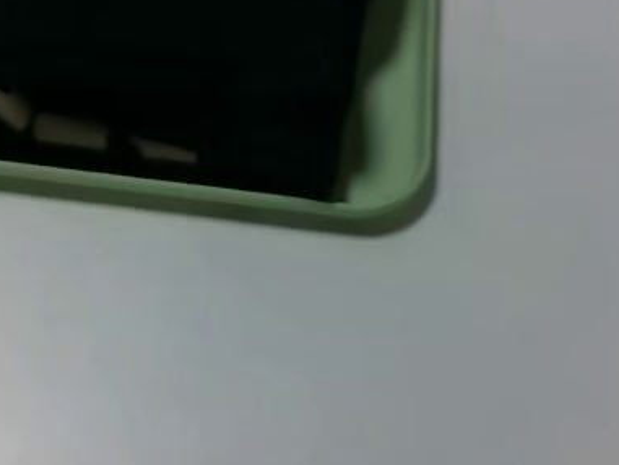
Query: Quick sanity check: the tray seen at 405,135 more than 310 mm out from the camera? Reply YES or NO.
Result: YES
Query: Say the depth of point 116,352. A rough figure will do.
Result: About 377 mm.
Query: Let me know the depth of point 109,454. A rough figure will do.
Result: Estimated at 358 mm.
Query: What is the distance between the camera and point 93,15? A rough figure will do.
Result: It's roughly 391 mm from the lens.
